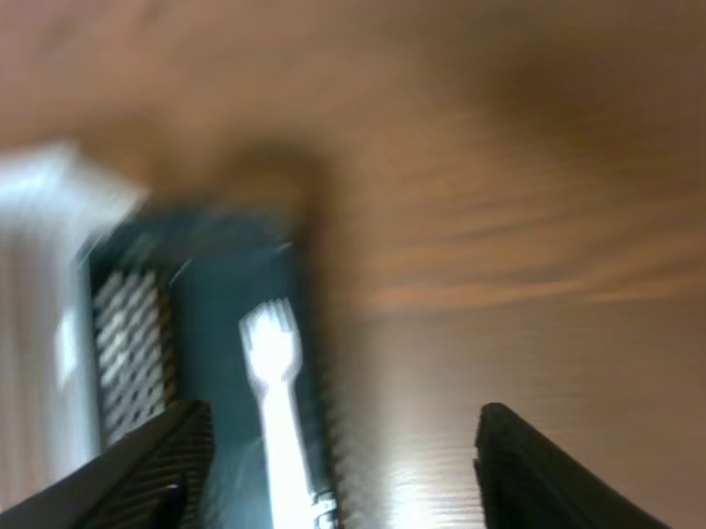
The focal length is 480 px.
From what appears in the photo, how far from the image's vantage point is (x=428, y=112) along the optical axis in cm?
31.9

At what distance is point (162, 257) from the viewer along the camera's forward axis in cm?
31.6

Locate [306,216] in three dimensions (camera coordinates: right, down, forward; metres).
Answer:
(-0.032, -0.033, 0.331)

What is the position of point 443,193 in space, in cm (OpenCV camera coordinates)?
(5.9, -4.7, 31.5)

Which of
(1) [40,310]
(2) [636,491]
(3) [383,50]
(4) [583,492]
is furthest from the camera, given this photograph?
(1) [40,310]

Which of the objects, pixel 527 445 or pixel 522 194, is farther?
pixel 522 194

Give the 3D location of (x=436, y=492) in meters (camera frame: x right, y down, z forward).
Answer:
(0.053, 0.147, 0.307)

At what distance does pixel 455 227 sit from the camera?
1.025 feet

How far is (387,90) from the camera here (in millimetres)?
325

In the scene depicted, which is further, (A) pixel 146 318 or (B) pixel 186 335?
(B) pixel 186 335

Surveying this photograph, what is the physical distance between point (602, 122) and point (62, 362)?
16.44 inches

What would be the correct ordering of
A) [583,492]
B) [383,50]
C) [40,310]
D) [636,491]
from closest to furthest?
[583,492]
[636,491]
[383,50]
[40,310]

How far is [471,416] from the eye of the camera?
1.001ft

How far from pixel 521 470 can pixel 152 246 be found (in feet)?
0.923

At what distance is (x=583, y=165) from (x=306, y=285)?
194 mm

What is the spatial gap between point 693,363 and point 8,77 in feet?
1.777

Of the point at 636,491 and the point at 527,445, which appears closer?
the point at 527,445

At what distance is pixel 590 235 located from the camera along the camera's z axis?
0.975ft

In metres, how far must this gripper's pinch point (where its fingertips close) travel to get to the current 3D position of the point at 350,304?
0.228

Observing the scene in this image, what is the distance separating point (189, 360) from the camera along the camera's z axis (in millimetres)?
331

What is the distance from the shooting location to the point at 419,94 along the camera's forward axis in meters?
0.321

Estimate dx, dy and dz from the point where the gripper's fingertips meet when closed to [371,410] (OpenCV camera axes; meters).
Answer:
(0.015, 0.062, 0.222)

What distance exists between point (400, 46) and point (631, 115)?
0.153 m

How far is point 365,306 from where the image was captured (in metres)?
0.321

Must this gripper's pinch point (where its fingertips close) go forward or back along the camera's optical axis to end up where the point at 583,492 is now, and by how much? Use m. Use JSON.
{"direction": "back", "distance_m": 0.031}

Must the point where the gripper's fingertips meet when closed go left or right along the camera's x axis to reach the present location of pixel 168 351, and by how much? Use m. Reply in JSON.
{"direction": "left", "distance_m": 0.122}

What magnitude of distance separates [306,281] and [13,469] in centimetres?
28.0
